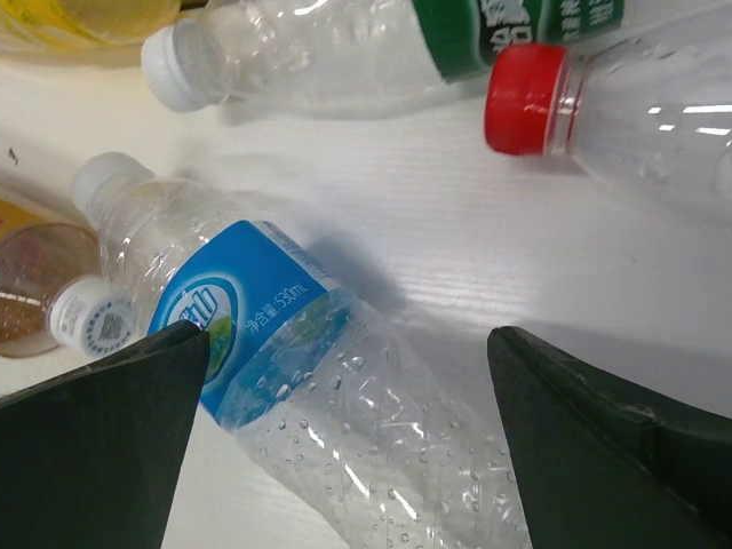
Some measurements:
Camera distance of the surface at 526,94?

approximately 13.7cm

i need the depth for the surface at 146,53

approximately 18.4cm

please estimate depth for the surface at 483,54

approximately 15.2cm

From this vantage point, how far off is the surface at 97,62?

approximately 25.3cm

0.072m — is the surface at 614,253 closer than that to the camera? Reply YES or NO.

NO

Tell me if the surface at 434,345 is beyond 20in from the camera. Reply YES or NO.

NO

